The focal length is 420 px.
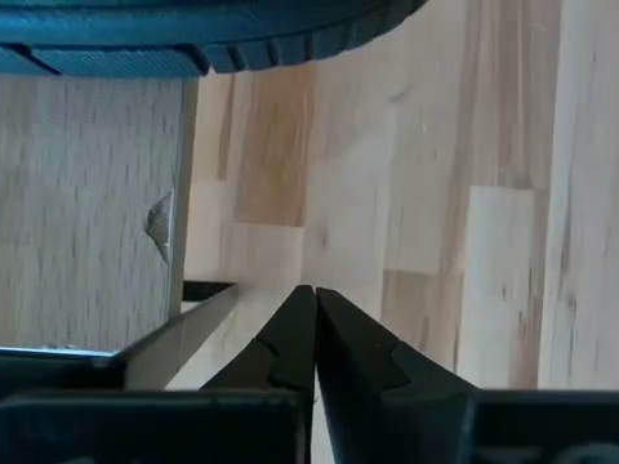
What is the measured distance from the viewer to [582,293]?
23.2 cm

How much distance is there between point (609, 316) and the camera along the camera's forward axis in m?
0.233

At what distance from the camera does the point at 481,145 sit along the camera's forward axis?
0.228m

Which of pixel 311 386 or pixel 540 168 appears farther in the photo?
pixel 540 168

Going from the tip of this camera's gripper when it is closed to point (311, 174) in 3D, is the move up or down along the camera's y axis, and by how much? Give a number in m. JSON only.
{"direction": "up", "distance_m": 0.050}

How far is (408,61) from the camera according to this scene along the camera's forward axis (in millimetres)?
225

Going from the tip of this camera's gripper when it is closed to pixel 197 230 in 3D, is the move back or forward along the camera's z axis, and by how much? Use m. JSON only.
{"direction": "forward", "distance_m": 0.104}

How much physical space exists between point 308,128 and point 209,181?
59mm

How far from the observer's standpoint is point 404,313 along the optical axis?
0.223 metres

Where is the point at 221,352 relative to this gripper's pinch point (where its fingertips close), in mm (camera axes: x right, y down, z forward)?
(-49, 43, 104)

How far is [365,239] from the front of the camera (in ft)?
0.728

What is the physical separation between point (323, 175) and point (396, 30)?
0.087m

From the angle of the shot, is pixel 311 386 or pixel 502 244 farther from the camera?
pixel 502 244

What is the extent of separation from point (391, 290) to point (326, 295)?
0.130m

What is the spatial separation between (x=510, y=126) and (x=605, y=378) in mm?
145

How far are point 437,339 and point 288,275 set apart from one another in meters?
0.086

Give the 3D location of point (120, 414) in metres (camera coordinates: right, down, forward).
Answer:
(-0.016, 0.015, 0.033)

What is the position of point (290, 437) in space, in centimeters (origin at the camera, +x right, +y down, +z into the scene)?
(-0.2, 1.8, 3.5)

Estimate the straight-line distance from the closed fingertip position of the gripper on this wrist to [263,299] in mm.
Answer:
111

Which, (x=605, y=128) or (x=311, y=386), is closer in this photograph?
(x=311, y=386)

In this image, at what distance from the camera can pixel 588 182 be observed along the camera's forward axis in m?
0.233

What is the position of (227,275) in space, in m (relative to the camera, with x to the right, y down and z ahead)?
(-0.043, 0.022, 0.215)

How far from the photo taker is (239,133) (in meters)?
0.216

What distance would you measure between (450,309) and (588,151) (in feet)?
0.373

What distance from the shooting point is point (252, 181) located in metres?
0.216
